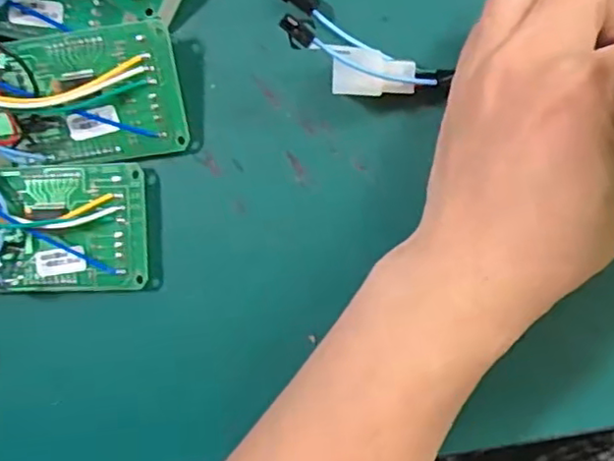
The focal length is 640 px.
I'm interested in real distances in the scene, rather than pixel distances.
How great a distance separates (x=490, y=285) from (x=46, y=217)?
0.568ft

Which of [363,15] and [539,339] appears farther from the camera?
[363,15]

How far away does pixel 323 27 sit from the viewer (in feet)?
0.788

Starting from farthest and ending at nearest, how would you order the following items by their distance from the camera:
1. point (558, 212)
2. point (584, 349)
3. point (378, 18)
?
point (378, 18), point (584, 349), point (558, 212)

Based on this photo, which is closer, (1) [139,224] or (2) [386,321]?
(2) [386,321]

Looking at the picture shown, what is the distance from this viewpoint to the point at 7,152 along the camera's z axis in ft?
0.845

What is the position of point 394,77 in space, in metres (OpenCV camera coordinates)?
(0.031, -0.055, 0.225)

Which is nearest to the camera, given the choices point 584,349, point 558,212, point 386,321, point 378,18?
point 558,212

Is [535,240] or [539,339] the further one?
[539,339]

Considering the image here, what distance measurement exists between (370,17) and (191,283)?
0.127 metres

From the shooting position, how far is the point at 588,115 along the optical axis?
6.44 inches

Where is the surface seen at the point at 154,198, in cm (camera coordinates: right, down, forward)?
(-5.9, -1.3, 25.7)

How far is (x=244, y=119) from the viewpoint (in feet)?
0.827

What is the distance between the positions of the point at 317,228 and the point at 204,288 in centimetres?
5.4

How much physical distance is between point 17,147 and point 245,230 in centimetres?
9.2

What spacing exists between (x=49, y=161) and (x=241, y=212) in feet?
0.252

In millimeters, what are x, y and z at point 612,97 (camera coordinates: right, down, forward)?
(83, -36, 164)

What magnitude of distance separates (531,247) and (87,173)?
0.563 feet

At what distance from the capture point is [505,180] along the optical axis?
0.582 ft

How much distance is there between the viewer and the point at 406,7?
239 millimetres

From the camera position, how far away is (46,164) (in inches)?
10.21

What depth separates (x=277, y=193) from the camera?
250mm

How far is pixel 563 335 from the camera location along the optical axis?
21.0 cm
